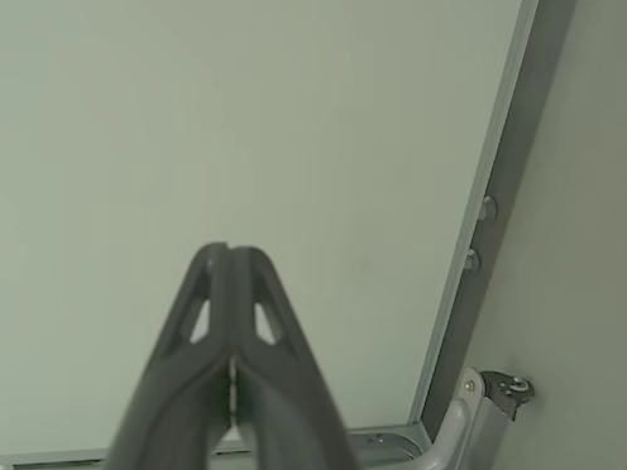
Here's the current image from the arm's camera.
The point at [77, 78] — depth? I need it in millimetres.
~640 mm
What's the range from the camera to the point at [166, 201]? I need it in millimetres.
~746 mm
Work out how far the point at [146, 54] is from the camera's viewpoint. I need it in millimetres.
~646 mm
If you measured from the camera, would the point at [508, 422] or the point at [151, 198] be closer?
the point at [151, 198]
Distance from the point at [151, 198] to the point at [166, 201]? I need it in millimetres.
~19 mm
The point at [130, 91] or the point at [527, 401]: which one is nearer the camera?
the point at [130, 91]
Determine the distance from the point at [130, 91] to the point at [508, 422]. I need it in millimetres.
~683 mm
